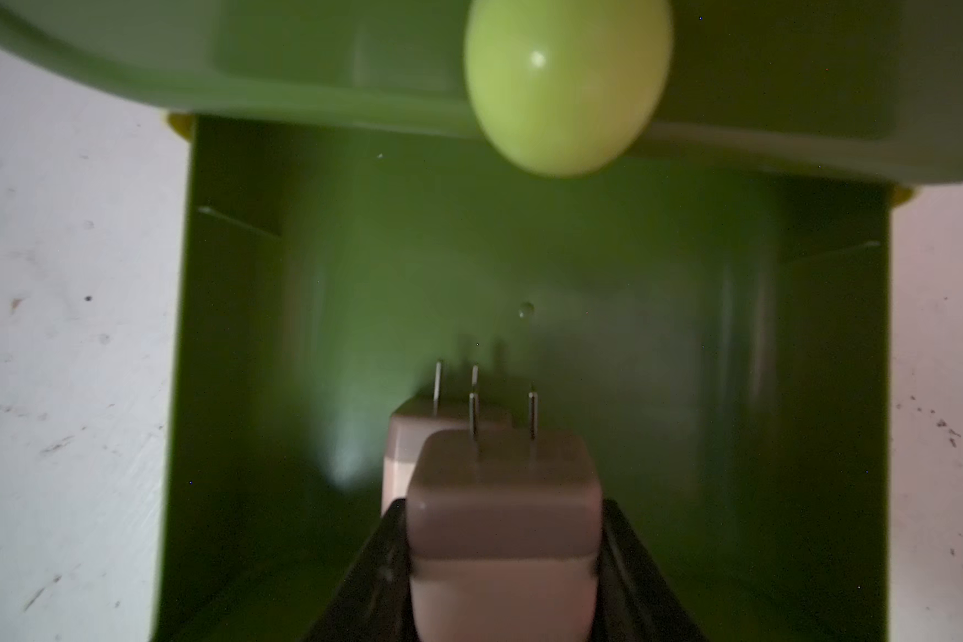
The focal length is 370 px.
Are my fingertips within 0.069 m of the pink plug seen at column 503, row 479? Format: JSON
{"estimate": true}

